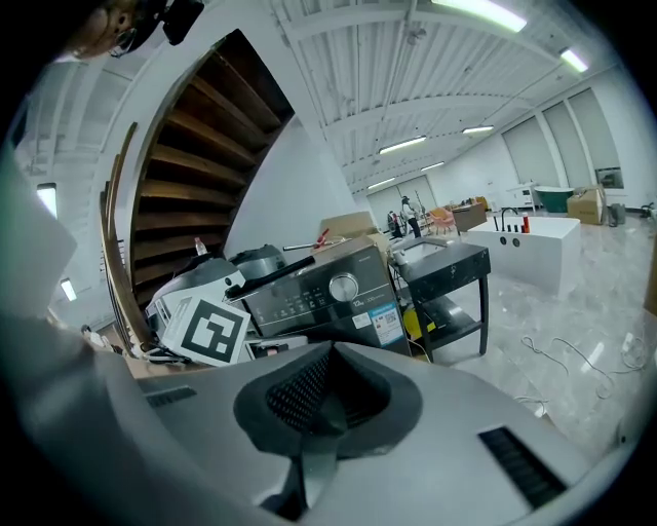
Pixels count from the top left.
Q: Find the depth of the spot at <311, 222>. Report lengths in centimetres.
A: 193.7
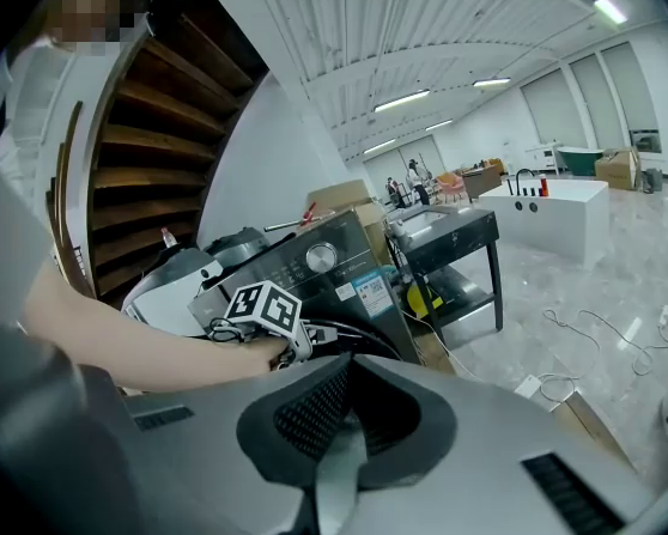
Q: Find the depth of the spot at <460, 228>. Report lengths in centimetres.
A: 77.2
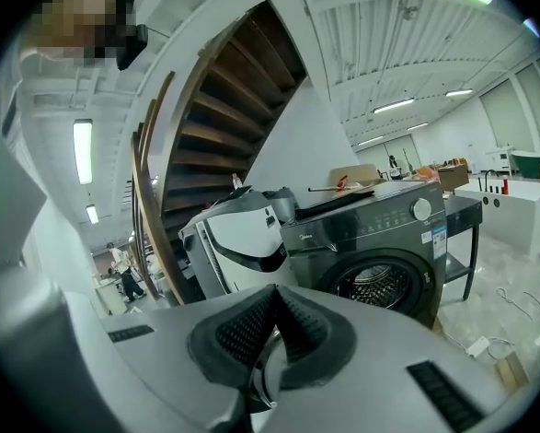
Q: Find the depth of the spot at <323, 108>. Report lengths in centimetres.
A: 165.7
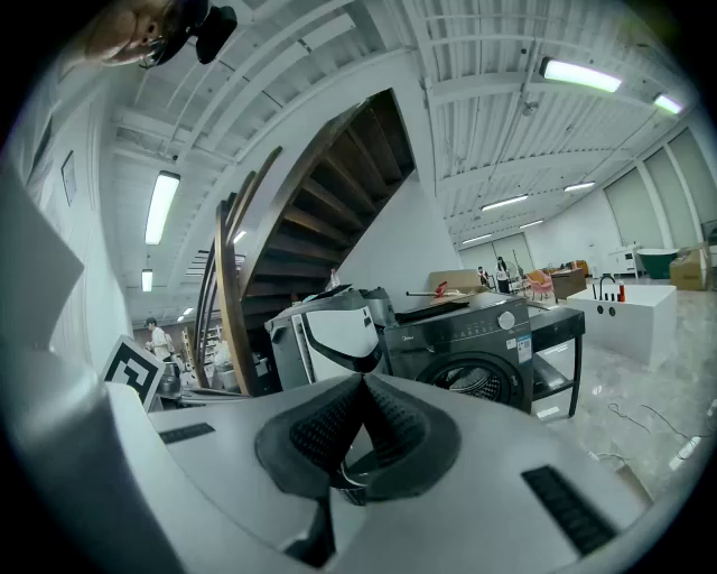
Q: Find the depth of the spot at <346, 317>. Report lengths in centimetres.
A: 102.9
